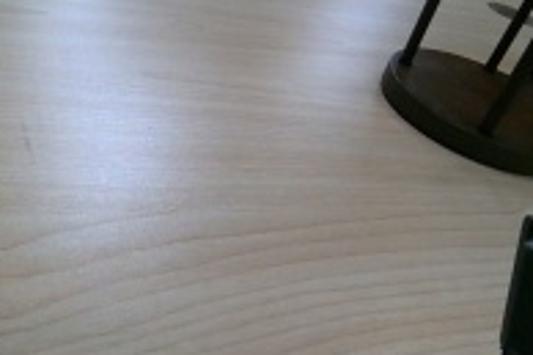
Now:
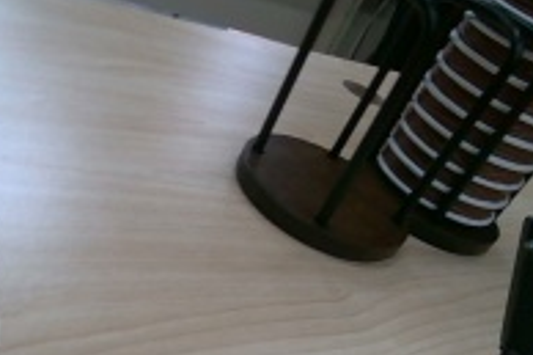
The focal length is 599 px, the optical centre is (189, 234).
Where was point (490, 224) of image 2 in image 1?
out of view
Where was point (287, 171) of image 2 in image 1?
[440, 83]
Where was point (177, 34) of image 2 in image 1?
out of view
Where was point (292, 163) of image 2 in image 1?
[445, 76]
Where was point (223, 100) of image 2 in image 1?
[360, 21]
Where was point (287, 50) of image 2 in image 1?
out of view
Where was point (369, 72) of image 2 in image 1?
out of view
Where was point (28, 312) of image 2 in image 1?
[183, 211]
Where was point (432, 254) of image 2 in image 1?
out of view
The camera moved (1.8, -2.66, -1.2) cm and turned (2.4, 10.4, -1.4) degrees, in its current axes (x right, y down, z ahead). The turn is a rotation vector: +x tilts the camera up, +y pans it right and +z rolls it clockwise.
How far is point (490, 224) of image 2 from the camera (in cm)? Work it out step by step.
Same point in image 1: out of view, so can't triangulate
Estimated depth ≈ 39.2 cm
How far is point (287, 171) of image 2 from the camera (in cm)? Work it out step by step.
Same point in image 1: (440, 83)
Lens distortion: small
Corrected for the turn = (440, 83) rotated by (-2.4, -10.4, 1.4) degrees = (321, 122)
Parallax in y = 122 − 171 = -49 px
Pixels from centre = 122 − 234 = -112 px
Depth = (focal length × move down − pixels from centre × move ahead) / parallax = (599 × (-2.66) − (-112) × (-1.2)) / (-49) = (-1593.34 − 134.4) / (-49) = -1727.74 / (-49) = 35.3 cm
